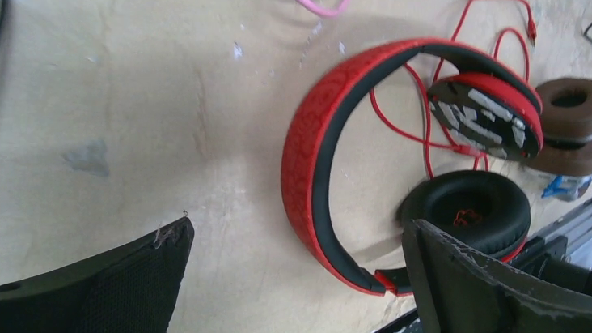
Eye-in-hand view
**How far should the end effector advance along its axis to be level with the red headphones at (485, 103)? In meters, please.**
0.099 meters ahead.

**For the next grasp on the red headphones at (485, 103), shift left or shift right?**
Right!

